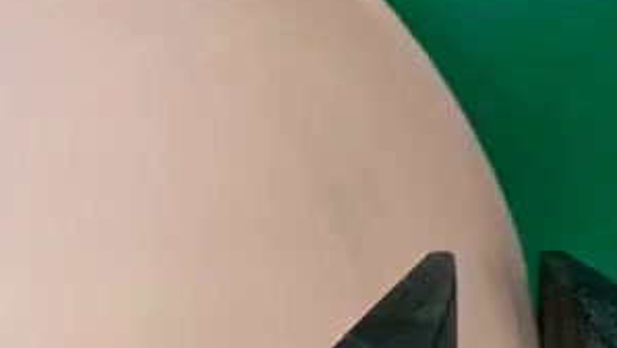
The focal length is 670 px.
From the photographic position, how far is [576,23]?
0.122m

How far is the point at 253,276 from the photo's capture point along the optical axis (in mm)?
156

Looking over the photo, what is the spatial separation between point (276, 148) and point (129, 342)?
0.203 feet

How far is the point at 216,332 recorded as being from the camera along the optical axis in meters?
0.162

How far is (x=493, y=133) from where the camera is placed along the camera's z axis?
13.2cm

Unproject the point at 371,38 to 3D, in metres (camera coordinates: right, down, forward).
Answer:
(0.012, -0.026, 0.129)

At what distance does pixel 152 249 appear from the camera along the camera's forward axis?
0.161 metres

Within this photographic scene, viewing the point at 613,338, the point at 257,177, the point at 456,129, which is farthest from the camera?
the point at 257,177

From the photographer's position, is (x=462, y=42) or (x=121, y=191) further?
(x=121, y=191)

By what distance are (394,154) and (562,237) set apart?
0.039m

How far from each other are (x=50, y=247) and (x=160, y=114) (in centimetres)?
4.4

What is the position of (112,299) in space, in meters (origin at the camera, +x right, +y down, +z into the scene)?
(-0.044, 0.029, 0.168)

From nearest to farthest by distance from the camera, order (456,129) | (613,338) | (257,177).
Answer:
(613,338) → (456,129) → (257,177)

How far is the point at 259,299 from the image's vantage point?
0.513ft

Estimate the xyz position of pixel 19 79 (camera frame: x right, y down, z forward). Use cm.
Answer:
(-6.1, -2.1, 15.9)

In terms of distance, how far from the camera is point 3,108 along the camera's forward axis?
162 millimetres

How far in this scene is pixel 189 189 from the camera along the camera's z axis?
155 mm

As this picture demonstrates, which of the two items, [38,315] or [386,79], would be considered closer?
[386,79]

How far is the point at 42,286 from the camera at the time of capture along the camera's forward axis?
17.2 centimetres

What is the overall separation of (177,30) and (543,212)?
8.4 centimetres

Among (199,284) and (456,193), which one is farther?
(199,284)

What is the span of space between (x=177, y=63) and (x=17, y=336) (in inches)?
3.20

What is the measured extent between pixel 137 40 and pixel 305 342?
0.246ft
